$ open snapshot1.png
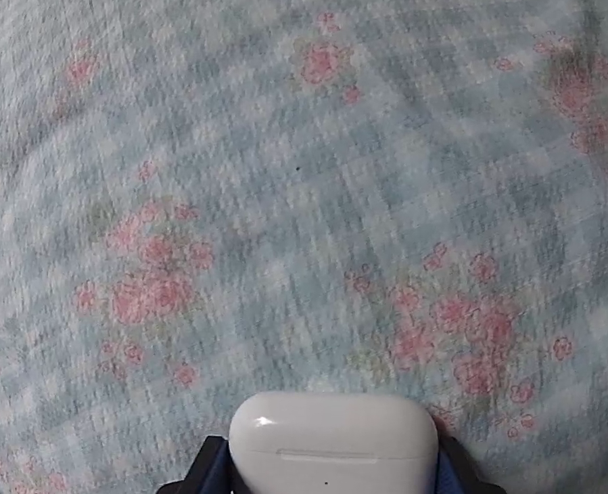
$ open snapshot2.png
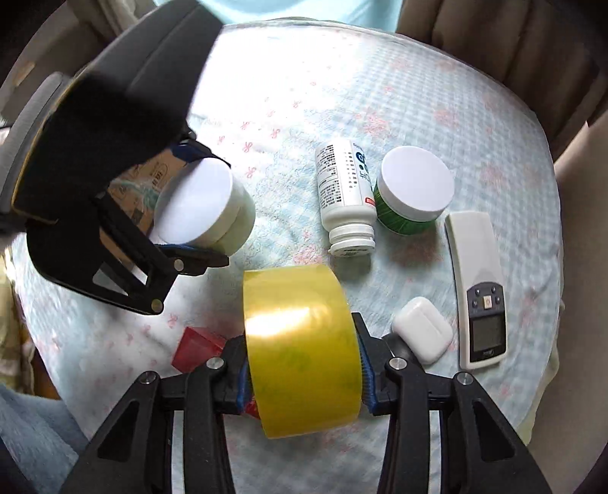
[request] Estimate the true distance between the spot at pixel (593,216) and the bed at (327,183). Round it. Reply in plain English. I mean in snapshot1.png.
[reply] About 8 cm, straight-line.
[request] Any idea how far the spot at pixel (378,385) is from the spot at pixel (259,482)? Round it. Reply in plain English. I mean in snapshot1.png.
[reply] About 4 cm, straight-line.
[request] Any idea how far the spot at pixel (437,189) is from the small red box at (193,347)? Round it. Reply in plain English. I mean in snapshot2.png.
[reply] That's roughly 25 cm.
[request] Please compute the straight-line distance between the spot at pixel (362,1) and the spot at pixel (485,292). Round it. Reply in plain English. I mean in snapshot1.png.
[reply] 11 cm
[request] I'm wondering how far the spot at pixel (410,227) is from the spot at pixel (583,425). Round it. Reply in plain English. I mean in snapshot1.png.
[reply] Roughly 8 cm.
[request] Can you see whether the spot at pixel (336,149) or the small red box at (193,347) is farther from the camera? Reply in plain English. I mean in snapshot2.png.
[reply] The spot at pixel (336,149) is more distant.
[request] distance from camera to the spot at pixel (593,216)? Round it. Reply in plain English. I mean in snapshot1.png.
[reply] It's about 11 cm away.
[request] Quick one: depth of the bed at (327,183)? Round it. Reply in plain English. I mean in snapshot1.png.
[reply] The bed at (327,183) sits about 12 cm away.
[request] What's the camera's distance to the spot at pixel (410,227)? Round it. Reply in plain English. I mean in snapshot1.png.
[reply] About 12 cm from the camera.
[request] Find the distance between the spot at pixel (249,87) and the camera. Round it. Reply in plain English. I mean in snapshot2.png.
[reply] Its depth is about 31 cm.
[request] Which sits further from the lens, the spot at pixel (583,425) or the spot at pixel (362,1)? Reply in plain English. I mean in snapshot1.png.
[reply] I think the spot at pixel (362,1).
